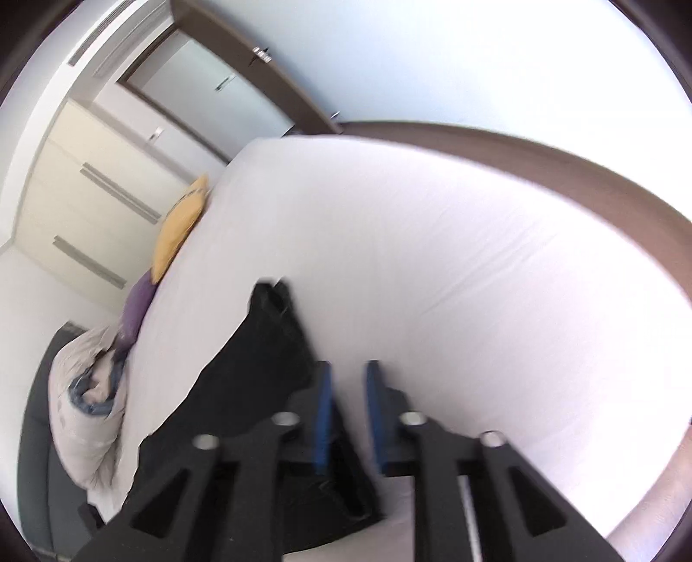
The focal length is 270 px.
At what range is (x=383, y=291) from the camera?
0.16 meters

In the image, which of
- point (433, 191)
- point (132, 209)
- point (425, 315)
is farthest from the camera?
point (132, 209)

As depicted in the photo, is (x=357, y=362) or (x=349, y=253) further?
(x=349, y=253)

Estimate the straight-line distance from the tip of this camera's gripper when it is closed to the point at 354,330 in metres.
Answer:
0.03

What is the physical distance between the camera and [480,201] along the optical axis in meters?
0.14

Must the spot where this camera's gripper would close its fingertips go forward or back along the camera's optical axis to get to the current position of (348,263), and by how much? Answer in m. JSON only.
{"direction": "forward", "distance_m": 0.056}

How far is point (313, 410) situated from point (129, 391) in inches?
38.94

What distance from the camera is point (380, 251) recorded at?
0.17 m

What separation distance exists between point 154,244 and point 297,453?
2715 millimetres

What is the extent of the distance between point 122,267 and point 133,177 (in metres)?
0.90

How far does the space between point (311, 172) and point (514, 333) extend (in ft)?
0.98

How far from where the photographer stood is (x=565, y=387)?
0.255 ft

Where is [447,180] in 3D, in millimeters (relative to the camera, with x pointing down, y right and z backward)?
(-86, 73, -167)

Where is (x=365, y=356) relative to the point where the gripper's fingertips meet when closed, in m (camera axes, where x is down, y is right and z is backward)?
(-0.005, 0.010, -0.015)

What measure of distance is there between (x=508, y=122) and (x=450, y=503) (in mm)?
1332

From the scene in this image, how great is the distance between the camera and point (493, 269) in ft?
0.40

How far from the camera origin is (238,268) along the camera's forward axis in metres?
0.32

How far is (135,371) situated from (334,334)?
2.937 feet

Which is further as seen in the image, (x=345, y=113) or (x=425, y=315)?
(x=345, y=113)

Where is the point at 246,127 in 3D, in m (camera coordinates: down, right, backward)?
(-2.205, -1.266, -2.695)

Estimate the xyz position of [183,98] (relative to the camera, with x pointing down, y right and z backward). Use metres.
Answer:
(-2.536, -2.044, -2.134)

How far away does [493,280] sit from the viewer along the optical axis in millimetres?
119

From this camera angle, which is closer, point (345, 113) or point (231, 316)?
point (231, 316)

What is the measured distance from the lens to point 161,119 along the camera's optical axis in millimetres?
1787

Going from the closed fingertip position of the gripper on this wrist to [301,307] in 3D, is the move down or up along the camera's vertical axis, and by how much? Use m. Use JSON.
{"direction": "up", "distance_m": 0.031}

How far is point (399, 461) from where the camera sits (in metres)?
0.06

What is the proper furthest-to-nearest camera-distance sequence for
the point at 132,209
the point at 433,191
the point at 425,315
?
the point at 132,209, the point at 433,191, the point at 425,315
